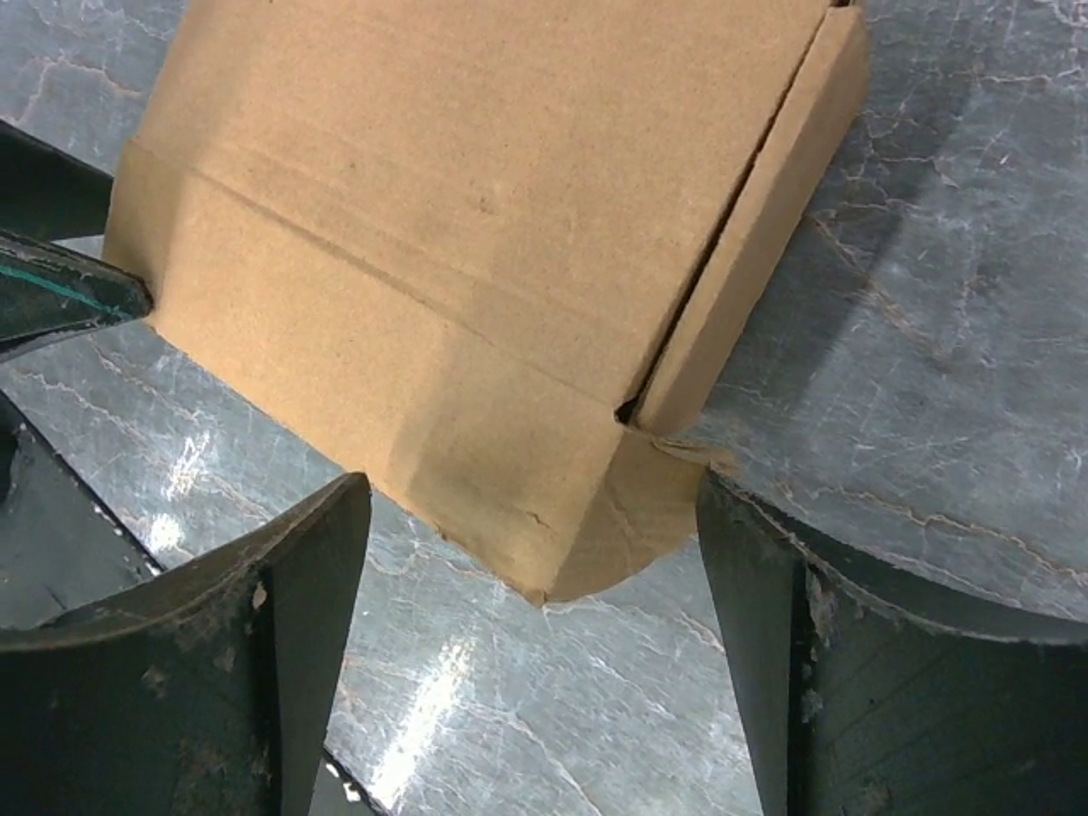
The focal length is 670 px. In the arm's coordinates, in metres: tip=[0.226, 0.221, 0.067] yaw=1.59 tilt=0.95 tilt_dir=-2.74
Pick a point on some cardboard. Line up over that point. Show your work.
Cardboard: pixel (470, 237)
Where the gripper would land: (530, 490)
Offset right in the picture ≈ -0.012 m
Offset up in the picture ≈ 0.057 m
Picture right, in the arm's axes = (cos(yaw), sin(yaw)) = (cos(1.59), sin(1.59)) = (-0.019, 1.000)
Picture up, in the arm's axes = (-sin(yaw), cos(yaw)) = (-1.000, -0.019)
Move = offset right × picture right + offset up × picture up = -0.012 × (-0.019, 1.000) + 0.057 × (-1.000, -0.019) = (-0.057, -0.013) m
Target = tip + move = (0.226, 0.221) + (-0.057, -0.013) = (0.169, 0.208) m
Distance to move = √((-0.057)² + (-0.013)²) = 0.058 m
Lined up already (within 0.02 m)? 0.058 ≥ 0.02, so no
